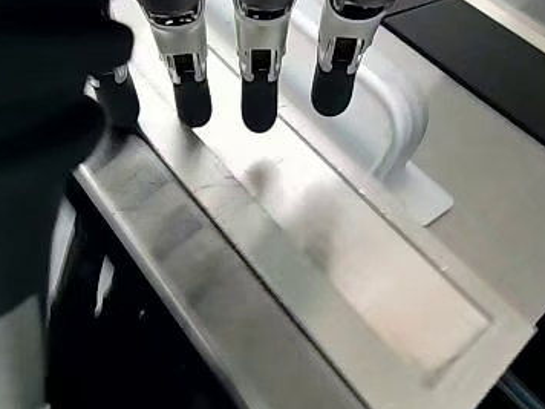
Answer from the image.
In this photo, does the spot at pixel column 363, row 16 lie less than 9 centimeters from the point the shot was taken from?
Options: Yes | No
No
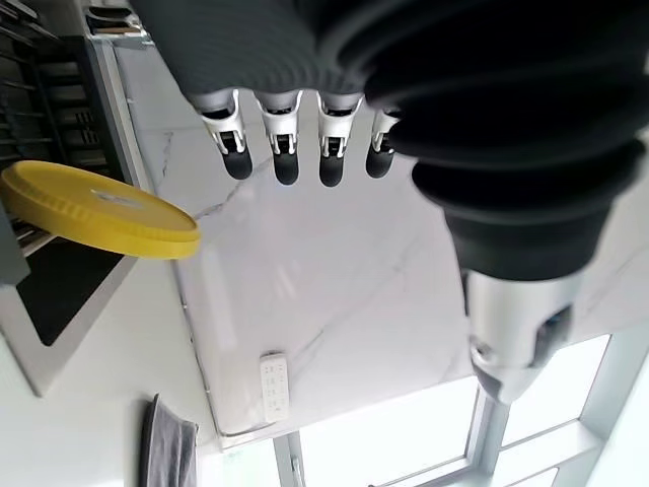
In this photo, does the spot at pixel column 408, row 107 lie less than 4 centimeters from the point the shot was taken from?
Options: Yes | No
No
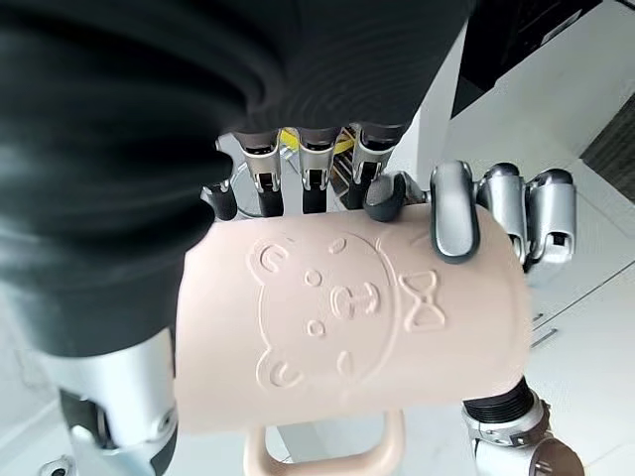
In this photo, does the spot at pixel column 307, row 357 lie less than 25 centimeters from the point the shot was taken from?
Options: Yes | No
Yes
